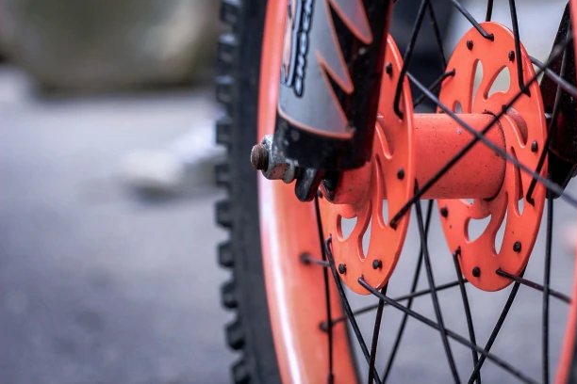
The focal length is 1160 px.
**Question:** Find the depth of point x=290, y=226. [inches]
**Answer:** 20.3

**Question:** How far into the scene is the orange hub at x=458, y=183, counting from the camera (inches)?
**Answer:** 16.9

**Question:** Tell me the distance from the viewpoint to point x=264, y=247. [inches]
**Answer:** 20.4

